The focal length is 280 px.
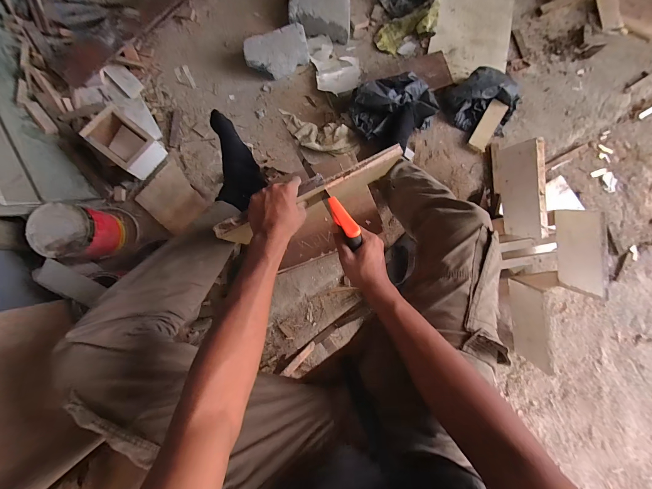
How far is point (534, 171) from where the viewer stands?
719 millimetres

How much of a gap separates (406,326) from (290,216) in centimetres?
24.2

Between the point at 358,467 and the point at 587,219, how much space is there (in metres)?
0.875

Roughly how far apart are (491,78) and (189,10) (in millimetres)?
1031

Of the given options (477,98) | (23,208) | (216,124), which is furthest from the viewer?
(477,98)

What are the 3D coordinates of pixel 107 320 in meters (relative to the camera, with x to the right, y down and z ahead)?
(-0.326, 0.113, 0.417)

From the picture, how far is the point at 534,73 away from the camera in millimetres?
970

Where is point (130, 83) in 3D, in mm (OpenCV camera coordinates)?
(-658, -542, 940)

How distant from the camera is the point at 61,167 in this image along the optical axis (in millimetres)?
851

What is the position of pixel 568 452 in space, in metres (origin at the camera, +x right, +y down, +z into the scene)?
(0.786, 0.675, 0.903)

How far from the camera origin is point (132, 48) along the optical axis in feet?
3.055

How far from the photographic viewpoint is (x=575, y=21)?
977mm

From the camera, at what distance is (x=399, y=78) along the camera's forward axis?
2.822 ft

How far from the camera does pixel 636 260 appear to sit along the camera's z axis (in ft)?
3.100

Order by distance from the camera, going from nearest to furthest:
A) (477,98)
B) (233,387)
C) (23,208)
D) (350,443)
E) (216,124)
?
(233,387), (350,443), (216,124), (23,208), (477,98)

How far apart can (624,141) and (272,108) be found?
4.031ft

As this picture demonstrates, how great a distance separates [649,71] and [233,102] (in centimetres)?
143.8

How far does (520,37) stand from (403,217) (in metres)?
0.866

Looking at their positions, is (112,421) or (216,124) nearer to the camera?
(112,421)

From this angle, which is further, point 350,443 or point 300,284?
point 300,284

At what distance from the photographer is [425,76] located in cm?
93.3

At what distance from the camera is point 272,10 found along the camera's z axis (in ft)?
3.223
